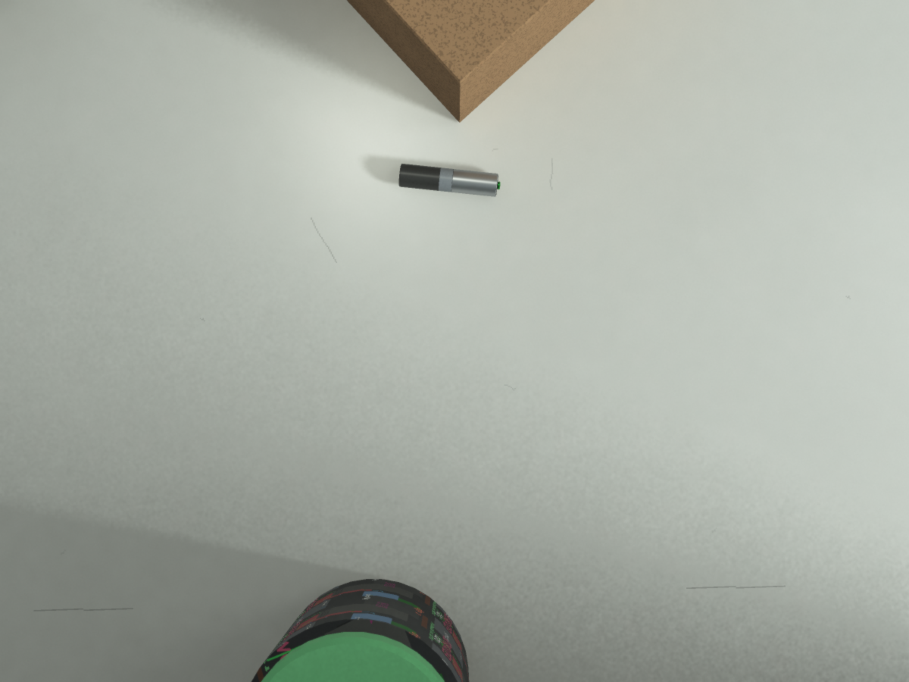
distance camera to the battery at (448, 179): 24.3 inches
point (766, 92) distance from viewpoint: 24.8 inches
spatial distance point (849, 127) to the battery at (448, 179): 7.2 inches
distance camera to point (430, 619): 21.8 inches
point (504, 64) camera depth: 23.3 inches
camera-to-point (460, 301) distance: 24.6 inches
